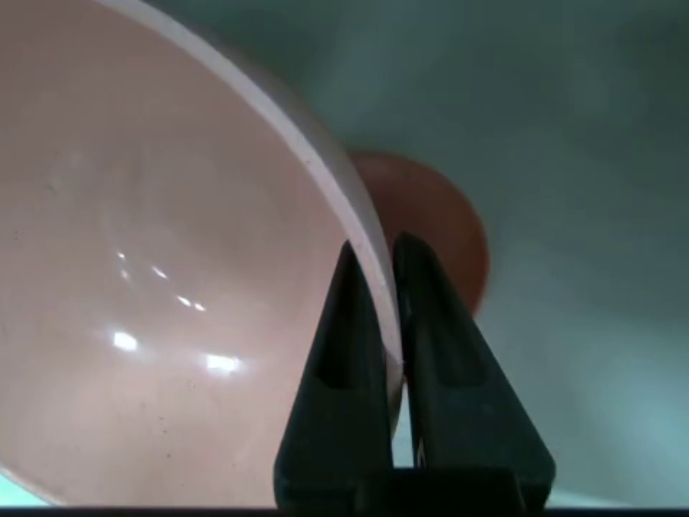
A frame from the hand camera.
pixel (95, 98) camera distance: 5.2 in
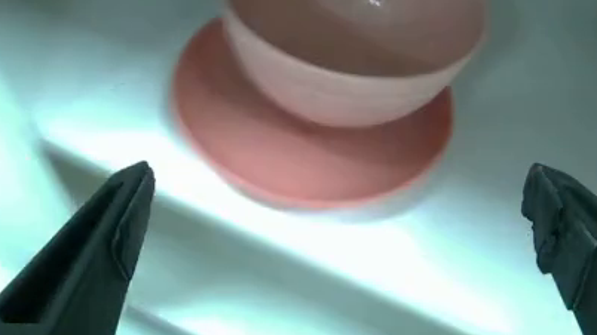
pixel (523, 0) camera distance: 13.2 in
